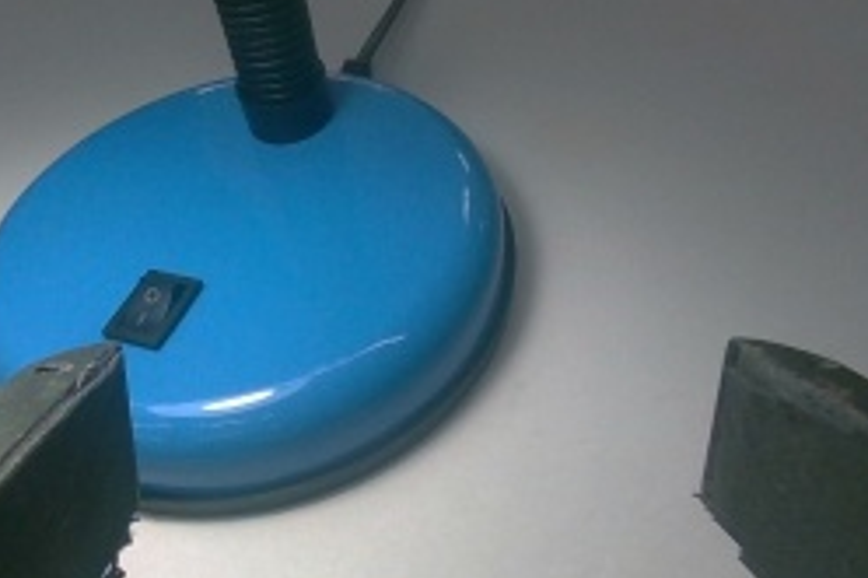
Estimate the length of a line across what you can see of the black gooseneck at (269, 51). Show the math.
Real size ≈ 2.1 cm
Opposite edges: (232, 62), (313, 40)
Size in the image = √((313 - 232)² + (62 - 40)²) = 84 px
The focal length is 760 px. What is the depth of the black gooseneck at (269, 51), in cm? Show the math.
Depth = focal length × real size / size in the image = 760 × 2.1 / 84 = 19.0 cm
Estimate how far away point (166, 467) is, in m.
0.159
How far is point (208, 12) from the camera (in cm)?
30.7
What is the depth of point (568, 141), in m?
0.227
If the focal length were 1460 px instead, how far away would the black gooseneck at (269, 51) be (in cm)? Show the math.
Depth = focal length × real size / size in the image = 1460 × 2.1 / 84 = 36.5 cm
